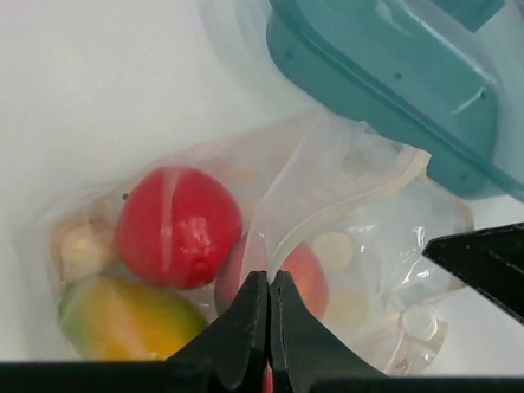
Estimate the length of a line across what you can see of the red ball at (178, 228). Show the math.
Actual size ≈ 6.9 cm
Edge pixels: (129, 198), (226, 257)
Size in the image = √((226 - 129)² + (257 - 198)²) = 114 px
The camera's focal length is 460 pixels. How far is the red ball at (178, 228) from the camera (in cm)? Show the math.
Depth = focal length × actual size / size in the image = 460 × 6.9 / 114 = 27.8 cm
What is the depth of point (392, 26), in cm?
53.2
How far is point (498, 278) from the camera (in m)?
0.28
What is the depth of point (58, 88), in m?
0.35
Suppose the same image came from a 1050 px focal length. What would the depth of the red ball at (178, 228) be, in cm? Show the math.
Depth = focal length × actual size / size in the image = 1050 × 6.9 / 114 = 63.6 cm
